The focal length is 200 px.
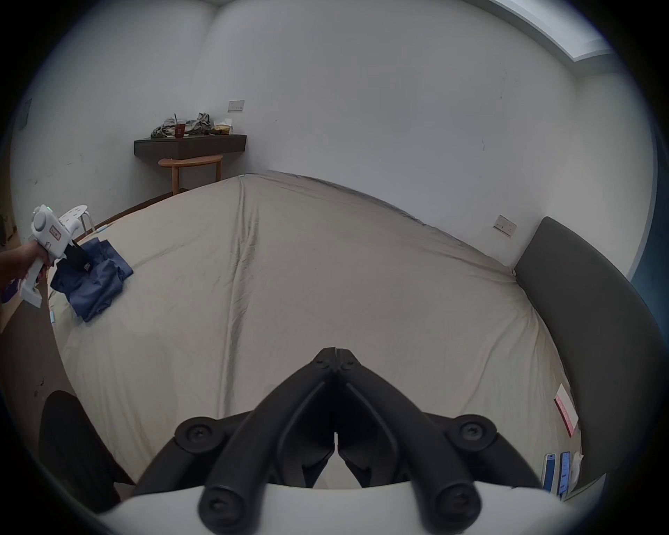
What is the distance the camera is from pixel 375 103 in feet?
3.030

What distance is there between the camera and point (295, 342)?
1.129 feet

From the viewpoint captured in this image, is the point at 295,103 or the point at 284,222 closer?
the point at 284,222

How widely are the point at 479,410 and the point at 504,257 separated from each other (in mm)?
1312

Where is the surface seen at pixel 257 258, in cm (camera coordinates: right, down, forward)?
(-20.5, -2.6, 50.4)

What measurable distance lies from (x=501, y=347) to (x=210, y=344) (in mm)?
770

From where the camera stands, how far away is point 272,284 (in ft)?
1.456

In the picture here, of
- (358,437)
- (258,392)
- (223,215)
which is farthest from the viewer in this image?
(223,215)

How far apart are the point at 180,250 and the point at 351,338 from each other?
50.1cm

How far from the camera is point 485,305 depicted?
2.007ft

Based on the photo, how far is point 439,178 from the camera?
1.046 meters

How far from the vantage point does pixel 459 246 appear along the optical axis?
1058 mm

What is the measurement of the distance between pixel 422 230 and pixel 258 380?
3.582 feet

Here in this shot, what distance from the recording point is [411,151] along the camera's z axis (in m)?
1.021

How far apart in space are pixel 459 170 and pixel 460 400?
4.003 ft

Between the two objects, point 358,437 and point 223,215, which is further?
point 223,215

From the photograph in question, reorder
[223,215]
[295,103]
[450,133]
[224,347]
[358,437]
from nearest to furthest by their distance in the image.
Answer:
1. [358,437]
2. [224,347]
3. [223,215]
4. [450,133]
5. [295,103]

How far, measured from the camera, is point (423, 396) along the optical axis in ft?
0.996

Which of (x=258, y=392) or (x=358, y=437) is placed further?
(x=258, y=392)

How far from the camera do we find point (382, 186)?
1198mm

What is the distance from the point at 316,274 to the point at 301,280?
0.049 metres

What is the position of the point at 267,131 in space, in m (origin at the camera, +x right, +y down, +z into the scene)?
(-0.495, -1.017, 1.202)

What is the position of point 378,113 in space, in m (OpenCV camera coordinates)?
(0.271, -0.948, 0.952)
